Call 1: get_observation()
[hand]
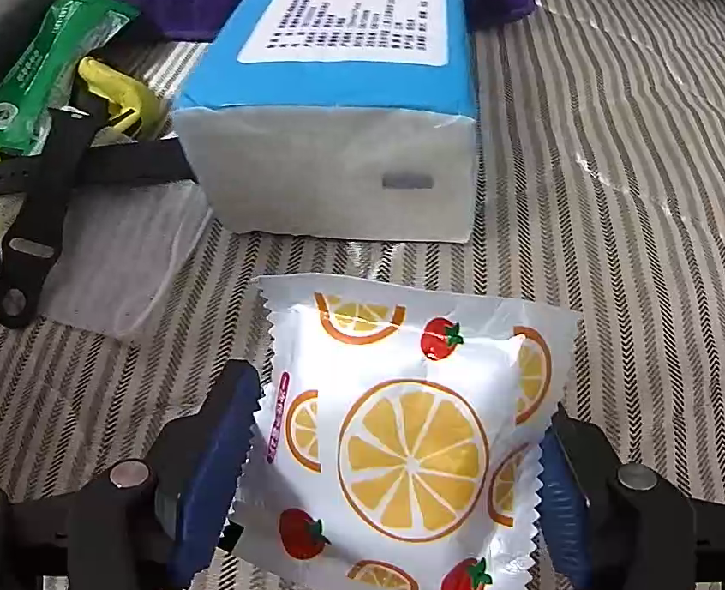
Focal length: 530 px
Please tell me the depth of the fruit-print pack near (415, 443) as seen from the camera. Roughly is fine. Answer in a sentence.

I'd estimate 0.09 meters.

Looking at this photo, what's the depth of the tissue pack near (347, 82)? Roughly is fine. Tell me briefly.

Around 0.14 meters.

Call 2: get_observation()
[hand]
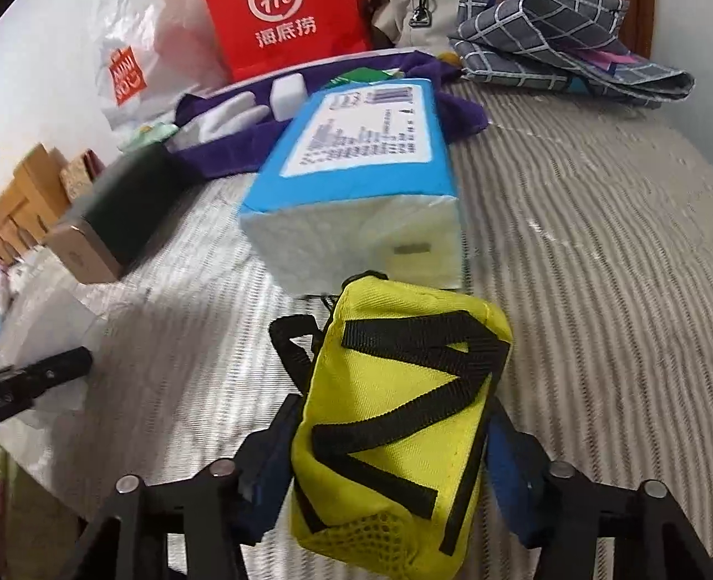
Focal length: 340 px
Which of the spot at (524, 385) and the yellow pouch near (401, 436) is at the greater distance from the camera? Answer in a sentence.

That would be the spot at (524, 385).

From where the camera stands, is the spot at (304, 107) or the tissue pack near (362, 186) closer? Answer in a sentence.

I'd say the tissue pack near (362, 186).

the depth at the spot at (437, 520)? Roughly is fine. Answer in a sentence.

It's roughly 0.08 meters from the lens.

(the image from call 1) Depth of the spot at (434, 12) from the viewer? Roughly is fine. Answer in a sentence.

It's roughly 0.16 meters from the lens.

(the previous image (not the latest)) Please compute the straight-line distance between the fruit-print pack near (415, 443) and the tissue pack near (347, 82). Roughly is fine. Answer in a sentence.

It's about 0.10 meters.

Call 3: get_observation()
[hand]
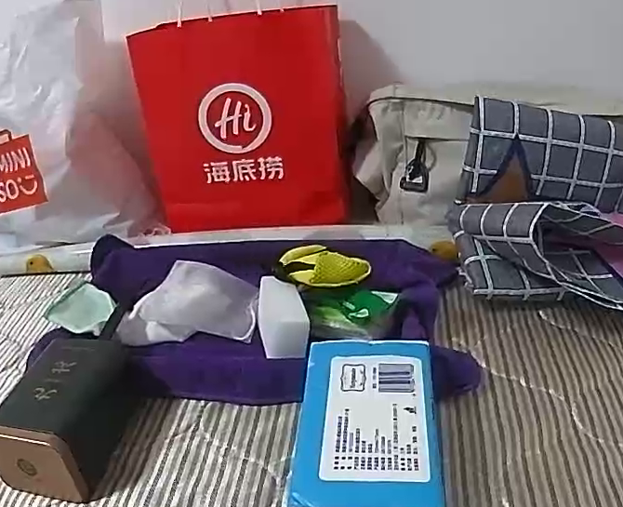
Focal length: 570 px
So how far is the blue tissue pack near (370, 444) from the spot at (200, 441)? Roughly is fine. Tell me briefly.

Roughly 0.16 meters in a straight line.

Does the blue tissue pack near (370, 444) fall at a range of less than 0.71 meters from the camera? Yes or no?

yes

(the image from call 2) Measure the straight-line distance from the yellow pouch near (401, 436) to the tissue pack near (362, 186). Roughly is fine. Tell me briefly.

0.09 meters

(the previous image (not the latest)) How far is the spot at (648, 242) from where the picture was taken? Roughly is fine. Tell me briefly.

Somewhere near 0.15 meters.

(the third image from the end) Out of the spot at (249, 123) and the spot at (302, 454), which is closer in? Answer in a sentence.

The spot at (302, 454) is closer.

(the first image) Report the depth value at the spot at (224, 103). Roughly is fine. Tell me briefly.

Depth: 0.14 meters.

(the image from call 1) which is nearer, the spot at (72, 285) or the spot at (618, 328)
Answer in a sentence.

The spot at (618, 328) is nearer the lens.

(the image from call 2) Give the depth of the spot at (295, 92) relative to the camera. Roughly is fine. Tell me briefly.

0.26 meters.

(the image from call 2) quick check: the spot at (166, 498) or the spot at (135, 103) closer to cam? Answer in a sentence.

The spot at (166, 498) is closer to the camera.

